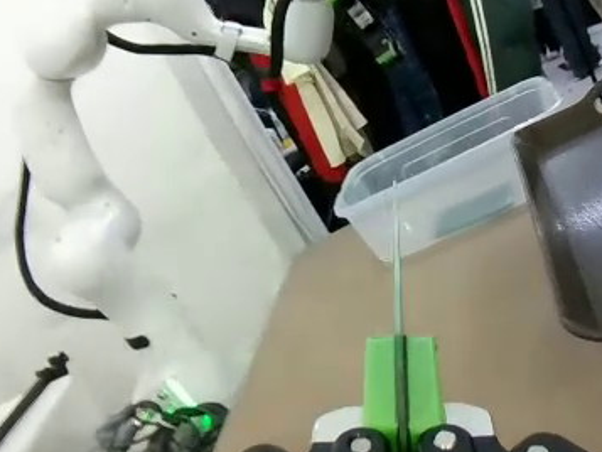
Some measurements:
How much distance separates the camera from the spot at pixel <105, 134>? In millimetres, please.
Roughly 2033mm.

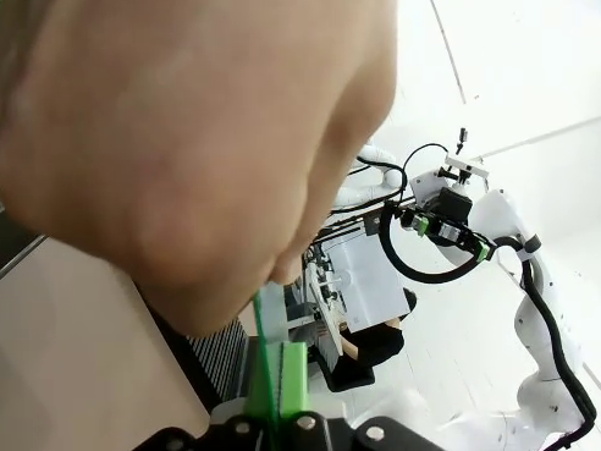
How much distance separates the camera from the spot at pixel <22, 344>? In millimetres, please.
Roughly 241mm.

